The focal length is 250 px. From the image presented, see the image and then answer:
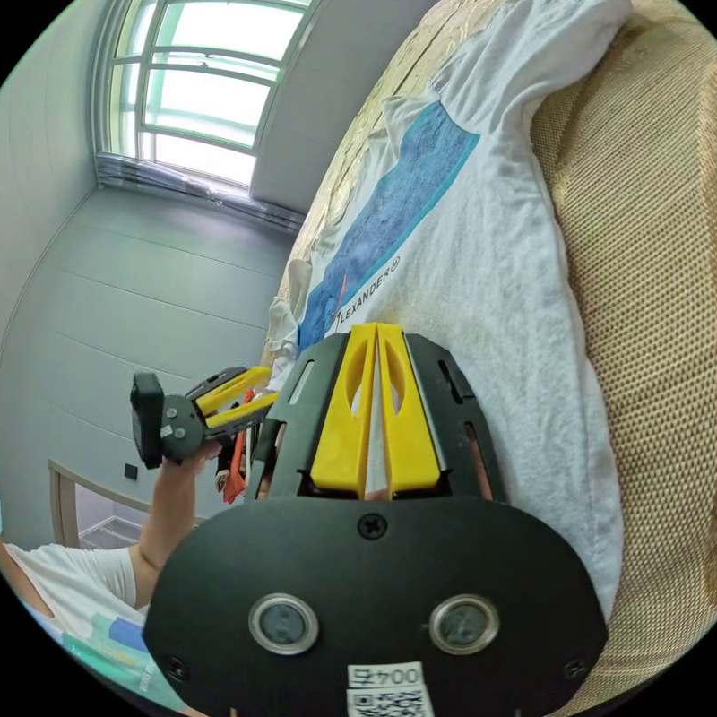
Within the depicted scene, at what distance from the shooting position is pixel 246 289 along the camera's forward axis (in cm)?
208.2

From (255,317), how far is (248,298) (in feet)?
0.632

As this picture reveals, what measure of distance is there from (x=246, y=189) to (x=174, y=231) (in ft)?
2.776

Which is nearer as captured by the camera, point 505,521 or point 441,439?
point 505,521

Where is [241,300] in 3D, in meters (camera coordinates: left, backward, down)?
(1.034, -2.037, -0.489)

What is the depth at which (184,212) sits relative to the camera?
6.476 feet

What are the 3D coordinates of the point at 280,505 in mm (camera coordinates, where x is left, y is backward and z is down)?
(18, -51, 34)

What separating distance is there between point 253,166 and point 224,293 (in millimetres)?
1246

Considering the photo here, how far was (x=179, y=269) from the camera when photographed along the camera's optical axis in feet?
6.074

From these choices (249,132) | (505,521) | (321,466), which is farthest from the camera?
(249,132)

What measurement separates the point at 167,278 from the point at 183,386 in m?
0.981

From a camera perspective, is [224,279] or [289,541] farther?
[224,279]

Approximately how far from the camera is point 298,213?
2.174 metres

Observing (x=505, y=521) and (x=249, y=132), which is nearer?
(x=505, y=521)

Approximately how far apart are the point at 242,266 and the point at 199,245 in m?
0.514

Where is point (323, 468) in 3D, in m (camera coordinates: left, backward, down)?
(0.010, -0.065, 0.030)

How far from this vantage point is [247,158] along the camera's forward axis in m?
1.748

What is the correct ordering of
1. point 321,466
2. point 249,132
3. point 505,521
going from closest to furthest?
1. point 505,521
2. point 321,466
3. point 249,132

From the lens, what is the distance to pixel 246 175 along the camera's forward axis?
192.0cm

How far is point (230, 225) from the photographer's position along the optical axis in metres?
2.161

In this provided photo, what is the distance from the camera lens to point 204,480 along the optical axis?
5.093 feet

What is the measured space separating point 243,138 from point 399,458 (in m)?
2.708

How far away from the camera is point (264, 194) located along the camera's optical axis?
2.000 metres
